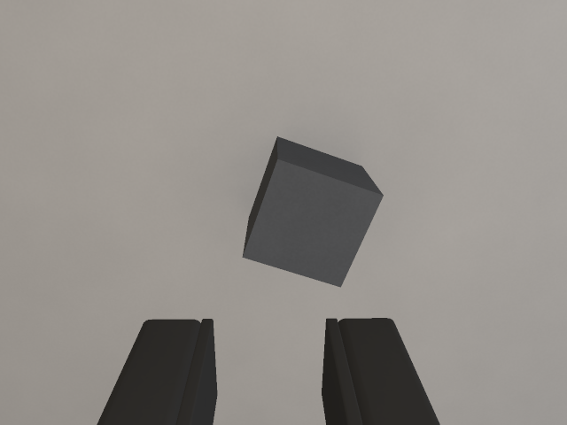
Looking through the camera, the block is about 4.5 in away.
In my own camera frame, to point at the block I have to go up.
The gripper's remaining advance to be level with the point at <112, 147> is 2.3 in.
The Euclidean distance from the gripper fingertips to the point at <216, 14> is 3.8 in.
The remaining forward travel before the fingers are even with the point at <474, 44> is 2.3 in.
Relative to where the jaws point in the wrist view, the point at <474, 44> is 2.6 in up.
